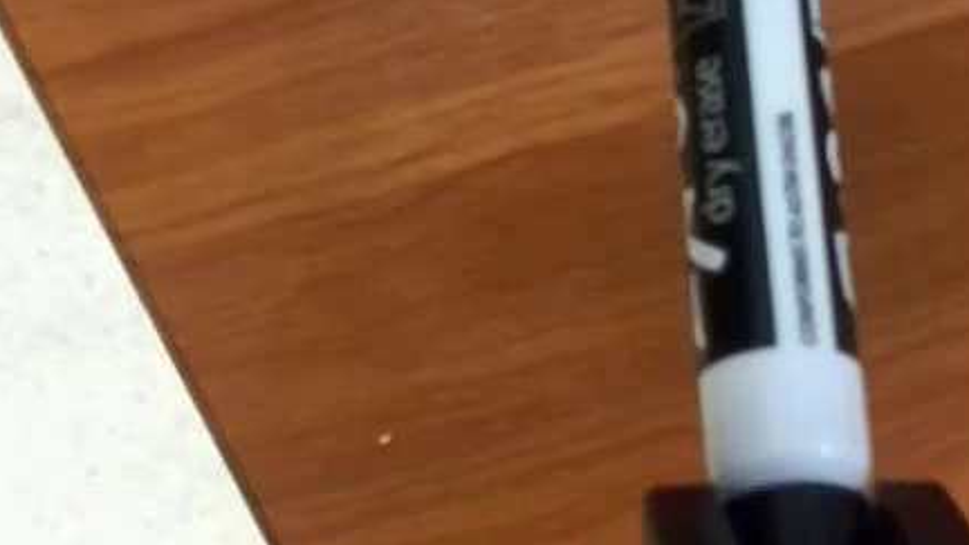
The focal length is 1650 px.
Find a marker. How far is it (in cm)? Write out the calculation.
Pixel: (777, 373)
Endpoints: (687, 234), (843, 218)
Apparent span = sqrt((843 - 687)^2 + (234 - 218)^2) = 157 px
Physical span: about 1.7 cm
Depth = focal length * physical span / apparent span = 1650 * 1.7 / 157 = 17.9 cm
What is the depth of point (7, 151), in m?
1.10
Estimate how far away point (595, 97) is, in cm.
31.5
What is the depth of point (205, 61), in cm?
31.4
